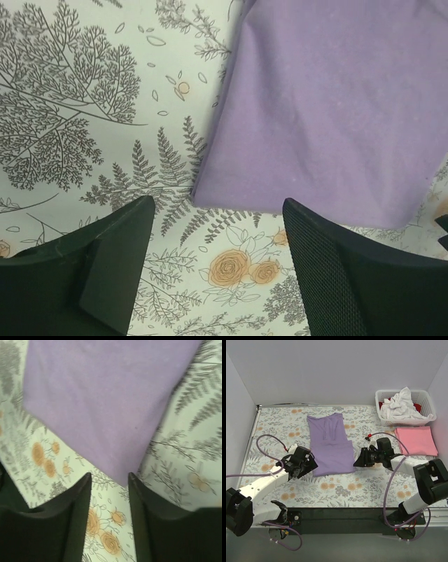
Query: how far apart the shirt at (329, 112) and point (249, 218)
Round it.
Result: 11 cm
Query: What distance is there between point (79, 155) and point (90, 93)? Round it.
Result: 4 cm
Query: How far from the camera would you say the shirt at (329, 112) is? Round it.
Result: 22 cm
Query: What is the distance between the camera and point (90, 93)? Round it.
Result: 16 cm
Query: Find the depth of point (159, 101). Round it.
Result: 18 cm
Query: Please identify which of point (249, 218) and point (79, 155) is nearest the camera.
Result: point (79, 155)
